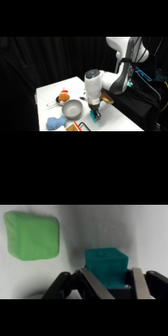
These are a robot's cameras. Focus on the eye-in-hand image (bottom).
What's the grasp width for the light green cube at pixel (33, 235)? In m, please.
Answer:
0.088 m
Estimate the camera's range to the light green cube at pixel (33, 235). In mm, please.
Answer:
142 mm
